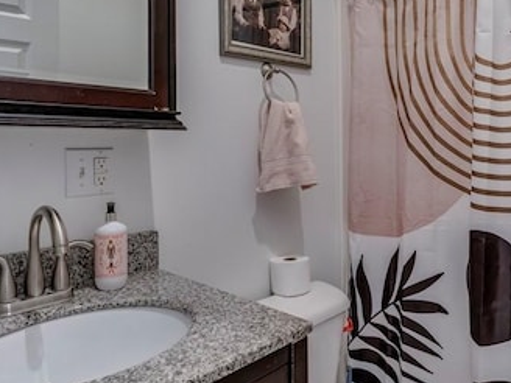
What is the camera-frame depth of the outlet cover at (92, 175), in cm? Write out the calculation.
Opposite edges: (88, 147), (88, 196)
True size across the view ≈ 11.7 cm
Size in pixels = 196 − 147 = 49 px
Focal length ≈ 450 px
Depth = focal length × true size / size in pixels = 450 × 11.7 / 49 = 107.4 cm
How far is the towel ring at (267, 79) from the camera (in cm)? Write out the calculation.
Opposite edges: (267, 62), (267, 99)
True size across the view ≈ 12.4 cm
Size in pixels = 99 − 62 = 37 px
Depth = focal length × true size / size in pixels = 450 × 12.4 / 37 = 150.8 cm
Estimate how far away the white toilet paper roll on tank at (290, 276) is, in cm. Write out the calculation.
Opposite edges: (269, 275), (310, 275)
True size across the view ≈ 13.3 cm
Size in pixels = 310 − 269 = 41 px
Depth = focal length × true size / size in pixels = 450 × 13.3 / 41 = 146.0 cm
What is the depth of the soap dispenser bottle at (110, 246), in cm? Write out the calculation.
Opposite edges: (111, 201), (110, 291)
True size across the view ≈ 20.3 cm
Size in pixels = √((111 − 110)² + (291 − 201)²) = 90 px
Depth = focal length × true size / size in pixels = 450 × 20.3 / 90 = 101.5 cm
